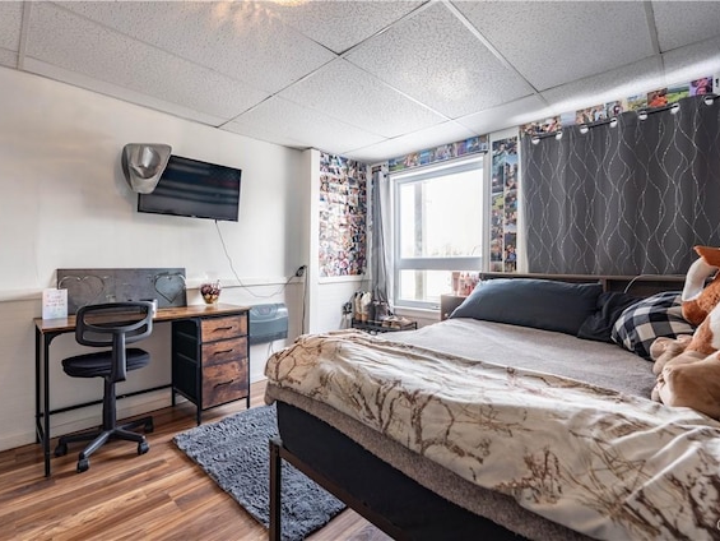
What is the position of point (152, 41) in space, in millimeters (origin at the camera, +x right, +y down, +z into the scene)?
(-1091, -1201, 1825)

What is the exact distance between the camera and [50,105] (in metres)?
2.25

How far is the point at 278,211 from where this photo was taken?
139 inches

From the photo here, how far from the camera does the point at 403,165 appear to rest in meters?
3.86

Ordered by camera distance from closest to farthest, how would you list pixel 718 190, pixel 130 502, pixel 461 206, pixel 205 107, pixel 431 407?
pixel 431 407, pixel 130 502, pixel 718 190, pixel 205 107, pixel 461 206

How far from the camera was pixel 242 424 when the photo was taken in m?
2.41

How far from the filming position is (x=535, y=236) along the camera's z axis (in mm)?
2830

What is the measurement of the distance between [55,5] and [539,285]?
3004 mm

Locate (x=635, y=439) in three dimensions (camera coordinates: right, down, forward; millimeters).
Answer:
(482, 296, 608)

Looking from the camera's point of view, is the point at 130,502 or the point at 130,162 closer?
the point at 130,502

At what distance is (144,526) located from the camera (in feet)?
4.94

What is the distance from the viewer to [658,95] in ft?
7.67

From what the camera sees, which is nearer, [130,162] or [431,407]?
[431,407]

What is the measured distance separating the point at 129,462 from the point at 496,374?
6.97 ft

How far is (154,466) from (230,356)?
2.60ft

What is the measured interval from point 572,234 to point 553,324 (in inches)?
37.8

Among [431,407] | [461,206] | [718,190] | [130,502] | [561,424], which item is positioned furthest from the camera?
[461,206]

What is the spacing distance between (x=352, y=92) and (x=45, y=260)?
230 centimetres

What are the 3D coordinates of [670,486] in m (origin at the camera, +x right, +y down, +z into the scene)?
(0.47, 0.33, 0.53)

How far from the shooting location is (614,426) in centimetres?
64

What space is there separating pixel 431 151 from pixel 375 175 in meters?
0.75

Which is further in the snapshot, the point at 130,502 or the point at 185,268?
the point at 185,268

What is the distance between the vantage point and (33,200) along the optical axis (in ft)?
7.27
